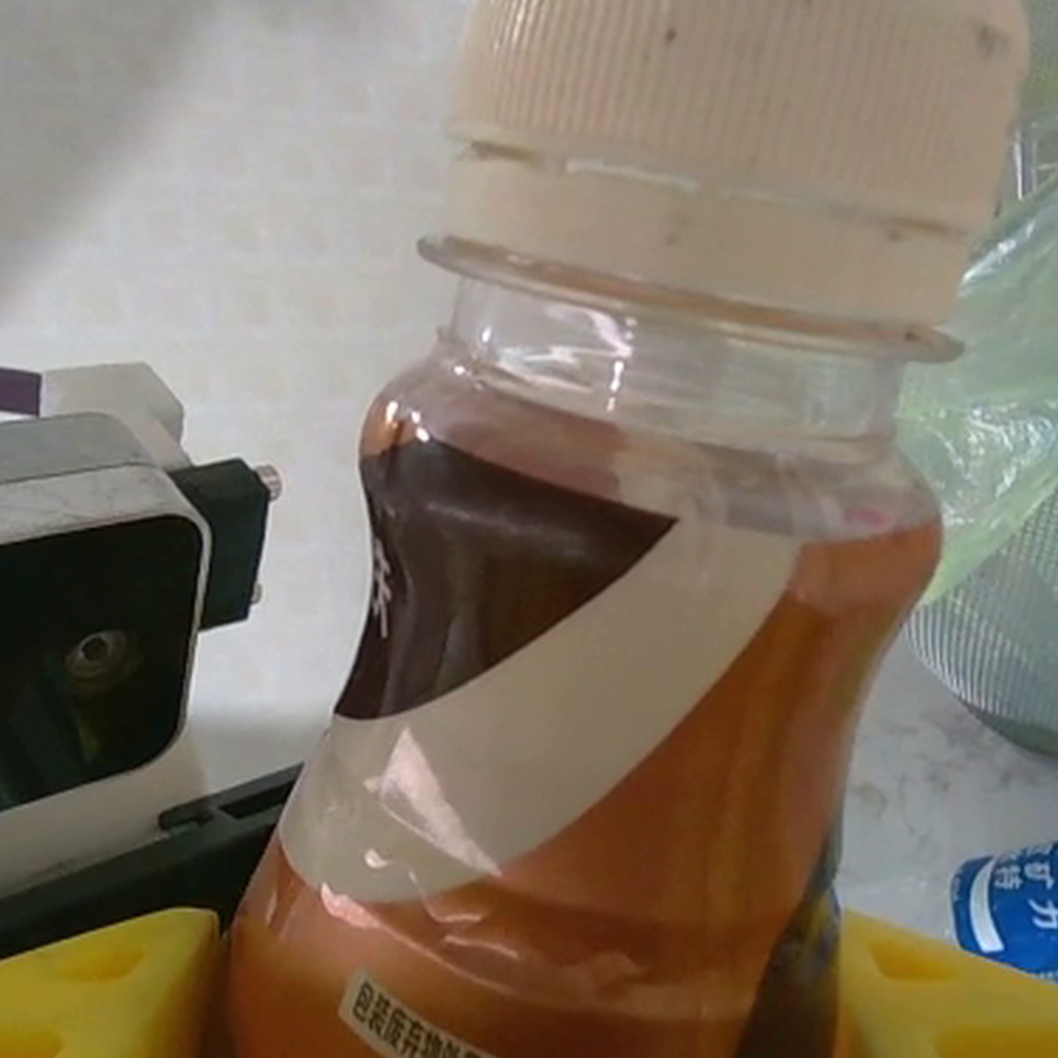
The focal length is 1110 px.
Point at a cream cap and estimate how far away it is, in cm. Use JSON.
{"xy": [732, 102], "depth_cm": 5.6}
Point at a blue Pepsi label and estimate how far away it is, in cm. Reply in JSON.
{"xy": [1019, 907], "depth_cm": 40.7}
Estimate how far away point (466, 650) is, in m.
0.062
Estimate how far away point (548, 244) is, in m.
0.061
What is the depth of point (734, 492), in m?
0.058
